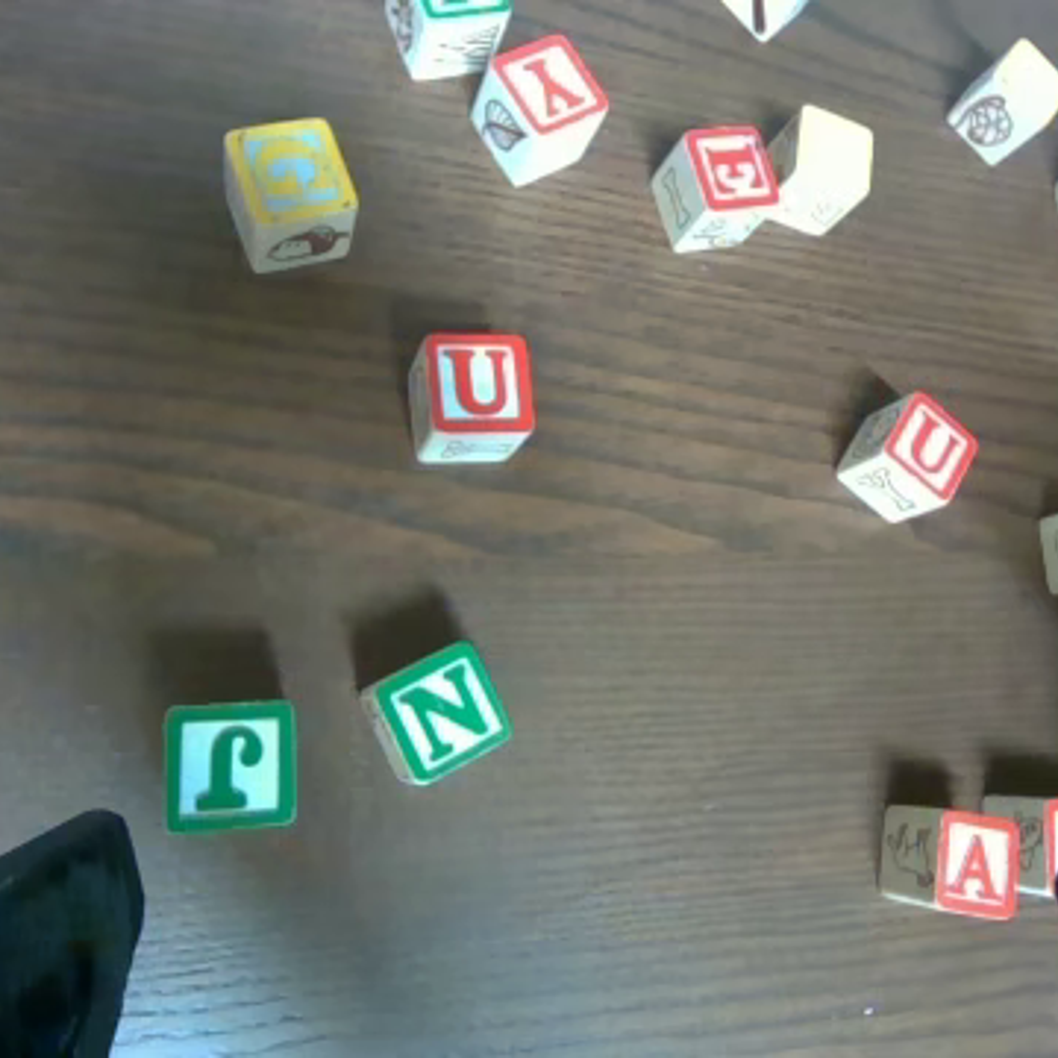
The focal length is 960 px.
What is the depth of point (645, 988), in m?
0.29
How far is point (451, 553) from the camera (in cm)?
29.4
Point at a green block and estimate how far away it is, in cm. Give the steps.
Position in the image: (439, 709)
Edges: (384, 742), (495, 688)
Size in pixels = sqrt((495 - 384)**2 + (742 - 688)**2) = 123 px
Physical size ~ 3.2 cm
Depth = focal length * physical size / size in pixels = 960 * 3.2 / 123 = 25.0 cm
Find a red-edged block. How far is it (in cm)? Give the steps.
Position in the image: (980, 841)
Edges: (974, 914), (981, 815)
Size in pixels = sqrt((981 - 974)**2 + (914 - 815)**2) = 99 px
Physical size ~ 3.0 cm
Depth = focal length * physical size / size in pixels = 960 * 3.0 / 99 = 29.1 cm
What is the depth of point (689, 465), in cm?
32.8
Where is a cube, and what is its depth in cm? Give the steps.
Position in the image: (542, 104)
Edges: (501, 56), (575, 162)
Size in pixels = sqrt((575 - 501)**2 + (162 - 56)**2) = 129 px
Physical size ~ 4.1 cm
Depth = focal length * physical size / size in pixels = 960 * 4.1 / 129 = 30.5 cm
